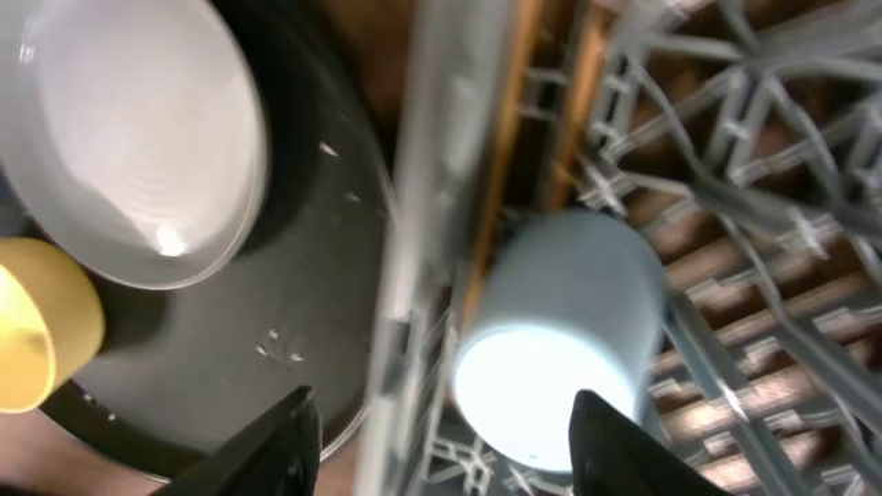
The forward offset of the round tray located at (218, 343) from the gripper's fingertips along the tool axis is 173 millimeters.
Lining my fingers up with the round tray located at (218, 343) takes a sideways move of 149 millimeters left.
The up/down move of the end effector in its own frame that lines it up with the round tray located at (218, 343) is 113 millimeters down.
